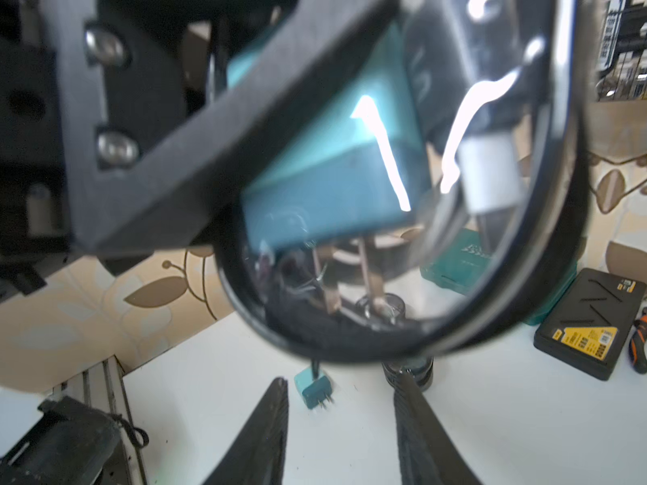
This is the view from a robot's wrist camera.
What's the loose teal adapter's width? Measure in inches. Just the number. 1.8
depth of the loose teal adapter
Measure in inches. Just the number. 15.4
